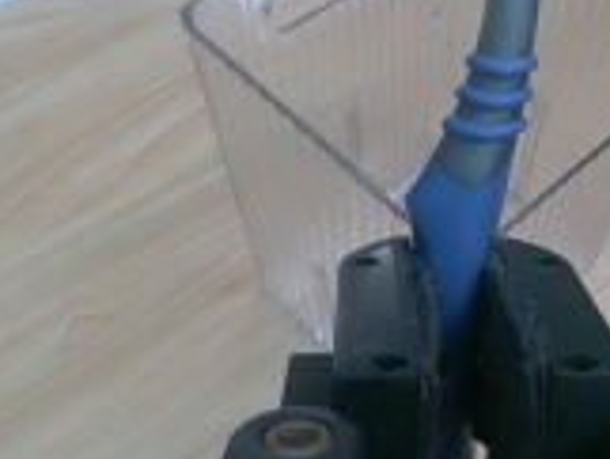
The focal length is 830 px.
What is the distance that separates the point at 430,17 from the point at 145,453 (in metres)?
0.170

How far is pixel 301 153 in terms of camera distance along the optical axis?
198mm

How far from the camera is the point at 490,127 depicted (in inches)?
3.64

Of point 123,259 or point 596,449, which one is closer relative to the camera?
point 596,449

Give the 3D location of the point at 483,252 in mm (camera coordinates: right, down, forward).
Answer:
(21, 3, 97)

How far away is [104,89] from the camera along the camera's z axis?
370mm

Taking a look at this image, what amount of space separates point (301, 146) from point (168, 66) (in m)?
0.199

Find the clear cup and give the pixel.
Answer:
(441, 77)

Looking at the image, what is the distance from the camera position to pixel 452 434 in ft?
0.320

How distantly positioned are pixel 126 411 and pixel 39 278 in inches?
2.65

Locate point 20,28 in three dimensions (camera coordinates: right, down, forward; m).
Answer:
(-0.130, -0.092, 0.399)

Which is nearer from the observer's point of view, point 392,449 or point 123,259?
point 392,449

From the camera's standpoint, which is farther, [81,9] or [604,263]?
[81,9]

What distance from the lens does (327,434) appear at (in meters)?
0.073

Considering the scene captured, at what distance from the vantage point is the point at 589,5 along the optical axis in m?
0.243

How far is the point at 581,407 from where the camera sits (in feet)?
0.243

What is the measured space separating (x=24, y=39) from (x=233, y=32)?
0.673 ft

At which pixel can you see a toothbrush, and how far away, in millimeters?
[483,115], 92 millimeters

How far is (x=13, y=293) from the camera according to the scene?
0.304 metres
